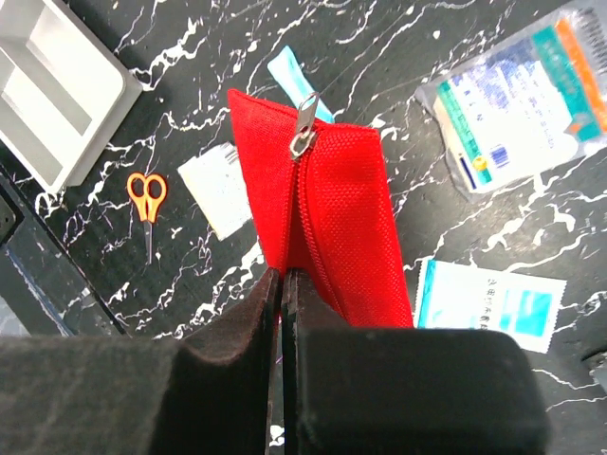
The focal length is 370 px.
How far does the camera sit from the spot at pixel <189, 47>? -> ~0.330 metres
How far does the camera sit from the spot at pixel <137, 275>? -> ~0.391 metres
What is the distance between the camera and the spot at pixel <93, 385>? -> ~0.030 metres
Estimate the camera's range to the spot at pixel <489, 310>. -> ~0.290 metres
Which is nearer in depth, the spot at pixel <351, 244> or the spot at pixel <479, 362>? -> The spot at pixel <479, 362>
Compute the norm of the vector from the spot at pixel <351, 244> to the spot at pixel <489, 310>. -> ~0.221 metres
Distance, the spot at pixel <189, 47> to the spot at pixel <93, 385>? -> ~0.358 metres
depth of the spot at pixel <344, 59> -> ~0.292 metres
